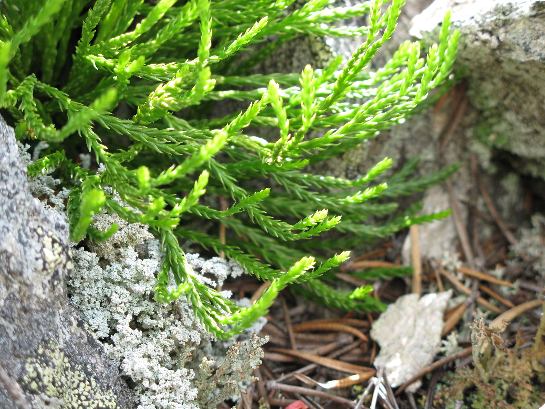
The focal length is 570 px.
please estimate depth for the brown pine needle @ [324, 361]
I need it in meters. 0.152 meters, roughly.
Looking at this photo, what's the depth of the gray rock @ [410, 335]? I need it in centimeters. 15.3 centimeters.
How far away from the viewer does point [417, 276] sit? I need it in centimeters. It's roughly 16.9 centimeters from the lens.
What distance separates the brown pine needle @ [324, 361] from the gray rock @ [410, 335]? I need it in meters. approx 0.024 meters
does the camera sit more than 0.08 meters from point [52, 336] yes
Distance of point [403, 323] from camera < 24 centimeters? yes
